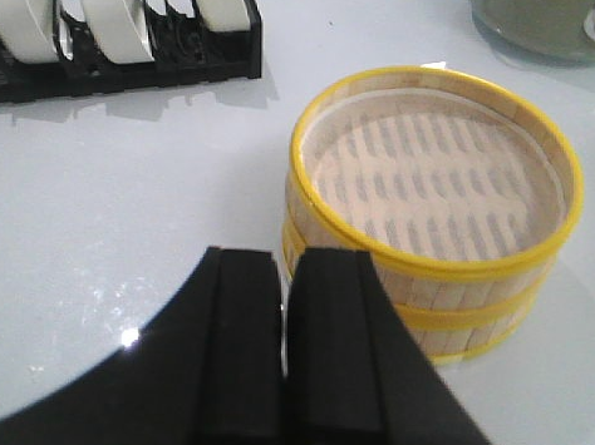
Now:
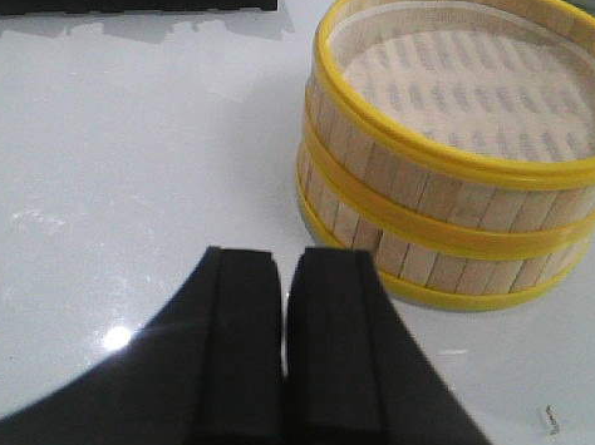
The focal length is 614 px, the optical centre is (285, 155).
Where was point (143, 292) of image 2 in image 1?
hidden
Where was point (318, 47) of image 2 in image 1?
[292, 152]
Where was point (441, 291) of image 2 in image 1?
hidden
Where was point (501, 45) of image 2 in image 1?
[456, 126]
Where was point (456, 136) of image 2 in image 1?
[413, 223]
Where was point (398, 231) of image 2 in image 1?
hidden
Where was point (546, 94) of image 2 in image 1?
[493, 175]
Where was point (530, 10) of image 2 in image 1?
[479, 94]
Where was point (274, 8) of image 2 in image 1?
[259, 76]
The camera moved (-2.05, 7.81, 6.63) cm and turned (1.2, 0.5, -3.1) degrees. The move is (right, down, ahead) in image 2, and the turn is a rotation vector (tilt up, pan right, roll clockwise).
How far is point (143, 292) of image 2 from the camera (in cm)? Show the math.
Match in image 1: hidden, so can't triangulate
Depth by eye ≈ 39.7 cm
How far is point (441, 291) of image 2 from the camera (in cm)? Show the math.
Match in image 1: hidden, so can't triangulate
Depth by eye ≈ 39.7 cm
